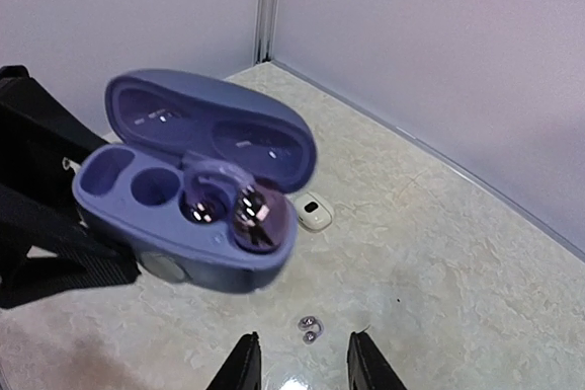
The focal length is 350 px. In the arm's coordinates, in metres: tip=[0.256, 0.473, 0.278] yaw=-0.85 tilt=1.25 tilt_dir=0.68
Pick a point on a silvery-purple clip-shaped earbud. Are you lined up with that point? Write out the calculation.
Silvery-purple clip-shaped earbud: at (256, 217)
Where the gripper would land, going straight down: below the image
Error right in the image ~ -0.015 m
Error up in the image ~ 0.019 m
Image right, in the arm's axes = (cos(yaw), sin(yaw)) = (cos(-0.85), sin(-0.85)) = (0.660, -0.751)
Image up, in the arm's axes = (-sin(yaw), cos(yaw)) = (0.751, 0.660)
Move = error right * image right + error up * image up = -0.015 * (0.660, -0.751) + 0.019 * (0.751, 0.660) = (0.004, 0.024) m
Goal = tip + move = (0.256, 0.473) + (0.004, 0.024) = (0.260, 0.497) m
Distance to move = sqrt(0.004**2 + 0.024**2) = 0.024 m
Lined up (within 0.02 m)? 0.024 >= 0.02, so no
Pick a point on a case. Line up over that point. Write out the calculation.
Case: at (169, 115)
Where the gripper would land, going straight down: below the image
Error right in the image ~ -0.042 m
Error up in the image ~ 0.045 m
Image right, in the arm's axes = (cos(yaw), sin(yaw)) = (cos(-0.85), sin(-0.85)) = (0.660, -0.751)
Image up, in the arm's axes = (-sin(yaw), cos(yaw)) = (0.751, 0.660)
Move = error right * image right + error up * image up = -0.042 * (0.660, -0.751) + 0.045 * (0.751, 0.660) = (0.006, 0.061) m
Goal = tip + move = (0.256, 0.473) + (0.006, 0.061) = (0.262, 0.534) m
Distance to move = sqrt(0.006**2 + 0.061**2) = 0.061 m
Lined up before moving (within 0.02 m)? 0.061 >= 0.02, so no
